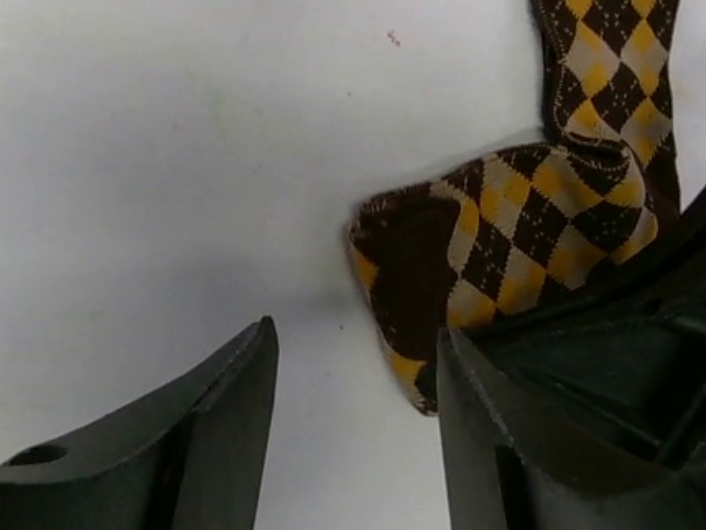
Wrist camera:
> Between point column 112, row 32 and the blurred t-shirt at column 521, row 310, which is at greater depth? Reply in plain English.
The camera can't see the blurred t-shirt from here.
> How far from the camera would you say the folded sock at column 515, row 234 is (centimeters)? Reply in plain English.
Roughly 23.7 centimetres.
